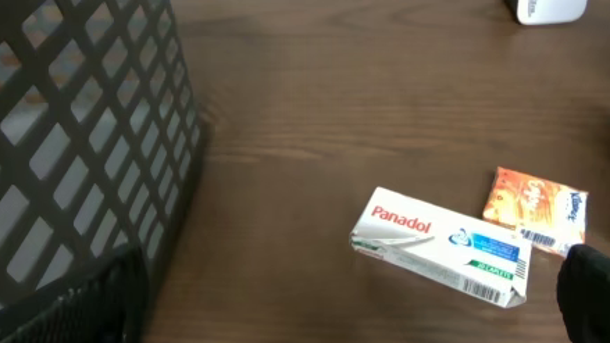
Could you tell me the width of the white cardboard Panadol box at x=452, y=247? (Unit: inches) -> Probably around 2.1 in.
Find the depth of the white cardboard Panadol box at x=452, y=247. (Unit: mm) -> It's roughly 332 mm from the lens.
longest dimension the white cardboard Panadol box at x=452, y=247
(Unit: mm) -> 126 mm, roughly.
